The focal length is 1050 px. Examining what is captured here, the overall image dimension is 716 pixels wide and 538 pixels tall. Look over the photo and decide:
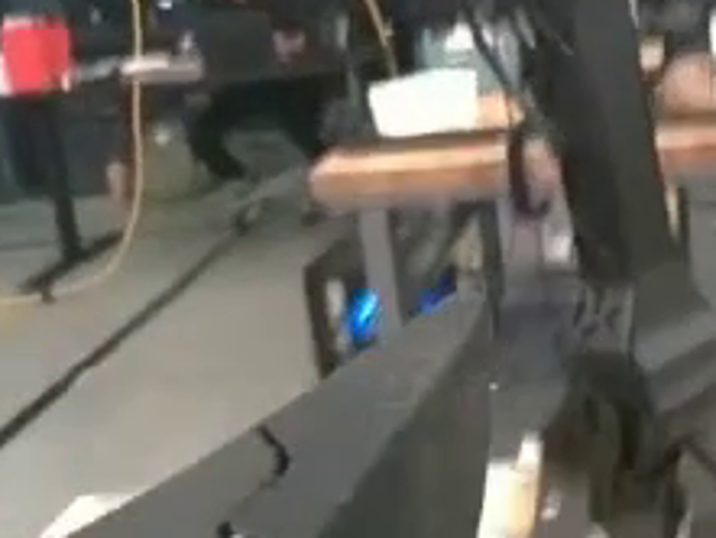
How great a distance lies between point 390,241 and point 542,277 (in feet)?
3.922

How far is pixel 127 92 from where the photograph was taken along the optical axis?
437.8 centimetres

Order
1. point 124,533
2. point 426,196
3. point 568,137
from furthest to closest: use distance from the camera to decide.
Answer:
point 426,196
point 568,137
point 124,533

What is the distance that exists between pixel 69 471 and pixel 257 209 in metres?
2.100

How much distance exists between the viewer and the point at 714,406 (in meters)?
0.525

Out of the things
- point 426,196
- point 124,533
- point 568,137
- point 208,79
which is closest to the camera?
point 124,533

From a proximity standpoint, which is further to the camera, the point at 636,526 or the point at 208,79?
the point at 208,79

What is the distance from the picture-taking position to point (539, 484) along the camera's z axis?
0.700 meters

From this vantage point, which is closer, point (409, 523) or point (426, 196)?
point (409, 523)

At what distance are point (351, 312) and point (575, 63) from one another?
2.169 m

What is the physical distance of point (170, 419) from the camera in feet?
10.390

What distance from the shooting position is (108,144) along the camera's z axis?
4.818 metres

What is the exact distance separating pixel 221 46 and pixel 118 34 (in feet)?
2.140

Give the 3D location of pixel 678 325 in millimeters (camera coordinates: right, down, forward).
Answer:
(158, 30, 508)

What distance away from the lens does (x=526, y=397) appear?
249.7cm

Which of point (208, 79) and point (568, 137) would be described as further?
point (208, 79)

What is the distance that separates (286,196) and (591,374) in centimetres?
420.3

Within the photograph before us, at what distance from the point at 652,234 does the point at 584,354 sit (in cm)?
7.0

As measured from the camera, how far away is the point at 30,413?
3.406 metres

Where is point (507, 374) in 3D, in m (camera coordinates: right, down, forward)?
(0.372, 0.261, 2.633)

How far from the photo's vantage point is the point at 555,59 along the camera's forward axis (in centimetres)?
49.1

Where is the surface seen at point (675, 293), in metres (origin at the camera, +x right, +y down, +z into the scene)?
(0.157, 0.014, 0.509)

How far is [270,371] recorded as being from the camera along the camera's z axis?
3.362 metres
